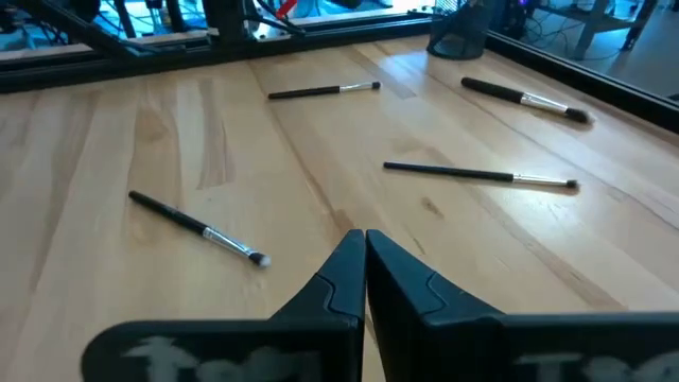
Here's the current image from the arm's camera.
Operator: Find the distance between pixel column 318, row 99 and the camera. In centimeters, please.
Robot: 39.5 centimeters
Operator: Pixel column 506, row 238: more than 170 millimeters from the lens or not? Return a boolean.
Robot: True
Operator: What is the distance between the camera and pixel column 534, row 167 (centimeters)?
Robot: 29.2 centimeters
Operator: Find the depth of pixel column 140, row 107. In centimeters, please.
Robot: 38.7 centimeters
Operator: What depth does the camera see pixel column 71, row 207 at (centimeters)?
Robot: 25.9 centimeters
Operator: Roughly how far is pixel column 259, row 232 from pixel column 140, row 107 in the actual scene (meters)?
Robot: 0.255 meters
